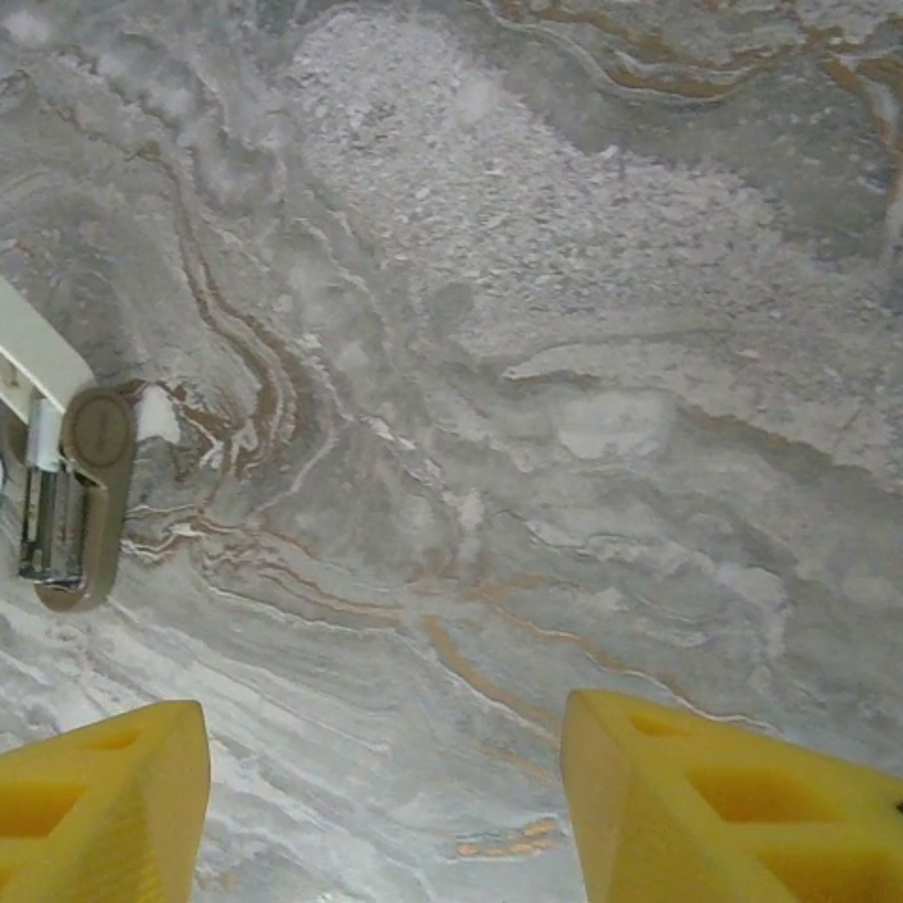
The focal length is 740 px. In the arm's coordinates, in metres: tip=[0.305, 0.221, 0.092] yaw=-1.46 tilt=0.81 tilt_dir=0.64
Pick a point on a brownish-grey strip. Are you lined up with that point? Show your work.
Brownish-grey strip: pixel (76, 503)
Where the gripper would land if lowered straight down: (546, 684)
Offset right in the image: about -0.126 m
Offset up in the image: about 0.048 m
Image right, in the arm's axes = (cos(yaw), sin(yaw)) = (cos(-1.46), sin(-1.46)) = (0.111, -0.994)
Image up, in the arm's axes = (-sin(yaw), cos(yaw)) = (0.994, 0.111)
Move = offset right * image right + offset up * image up = -0.126 * (0.111, -0.994) + 0.048 * (0.994, 0.111) = (0.034, 0.131) m
Target = tip + move = (0.305, 0.221) + (0.034, 0.131) = (0.339, 0.352) m
Length of the move = sqrt(0.034^2 + 0.131^2) = 0.135 m
Lined up (within 0.02 m)? 0.135 >= 0.02, so no
